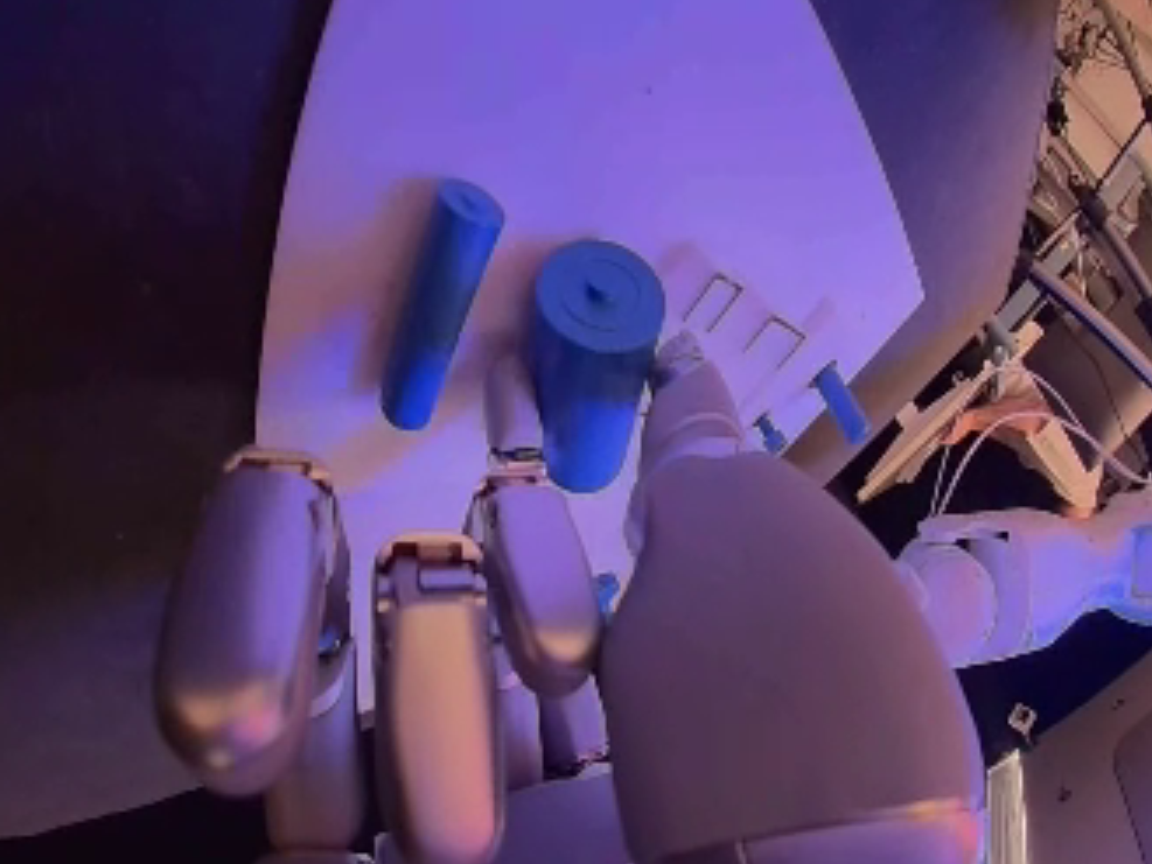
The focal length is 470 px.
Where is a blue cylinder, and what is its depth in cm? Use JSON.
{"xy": [467, 222], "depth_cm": 7.9}
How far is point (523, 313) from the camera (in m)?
0.123
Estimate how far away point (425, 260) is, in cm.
8.5
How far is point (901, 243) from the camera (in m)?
0.218
